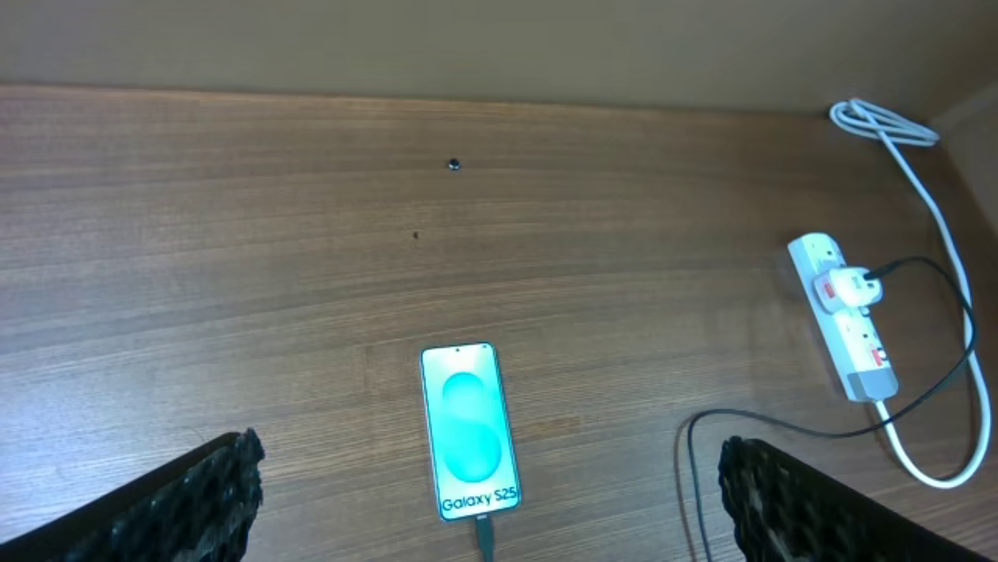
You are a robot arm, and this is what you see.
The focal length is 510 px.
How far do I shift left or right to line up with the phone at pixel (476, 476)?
0.8 inches left.
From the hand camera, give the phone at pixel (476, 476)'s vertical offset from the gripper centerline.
10.3 inches down.
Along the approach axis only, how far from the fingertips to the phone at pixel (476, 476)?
Approx. 9.4 inches.
